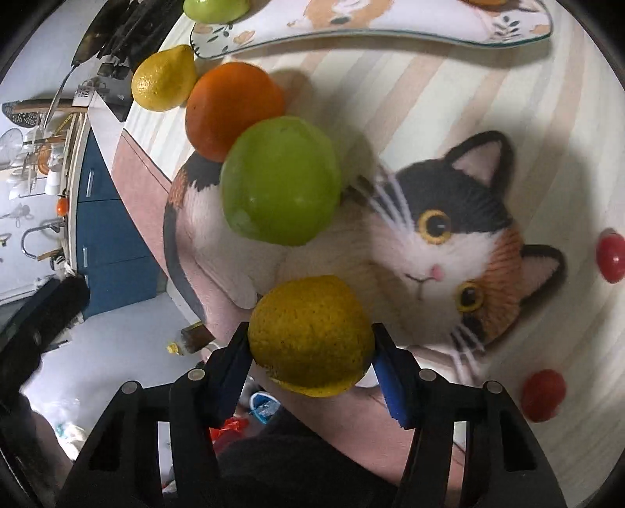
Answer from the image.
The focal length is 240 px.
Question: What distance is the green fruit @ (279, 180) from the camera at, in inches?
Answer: I'd estimate 3.3 in.

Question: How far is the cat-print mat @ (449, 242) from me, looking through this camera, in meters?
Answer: Roughly 0.102 m.

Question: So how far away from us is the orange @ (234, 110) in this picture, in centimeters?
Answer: Around 9.6 cm.

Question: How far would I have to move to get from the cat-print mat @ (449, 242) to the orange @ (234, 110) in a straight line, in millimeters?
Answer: Roughly 122 mm in a straight line.

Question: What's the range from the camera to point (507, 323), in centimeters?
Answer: About 9.1 cm.

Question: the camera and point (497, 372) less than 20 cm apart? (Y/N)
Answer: Y

